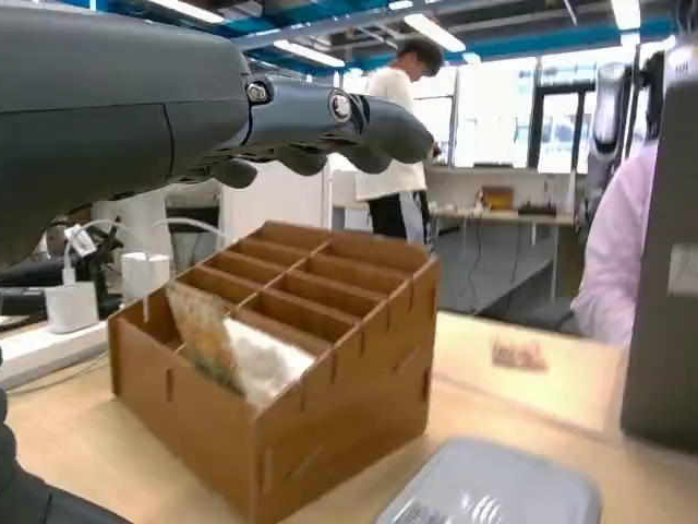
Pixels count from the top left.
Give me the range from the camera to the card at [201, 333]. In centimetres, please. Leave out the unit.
24.8
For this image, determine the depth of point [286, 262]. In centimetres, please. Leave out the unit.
37.1
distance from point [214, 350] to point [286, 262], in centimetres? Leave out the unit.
13.5
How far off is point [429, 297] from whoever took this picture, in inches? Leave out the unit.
12.2
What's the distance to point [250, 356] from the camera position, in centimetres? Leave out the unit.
27.9
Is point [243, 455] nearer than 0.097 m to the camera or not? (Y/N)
N.
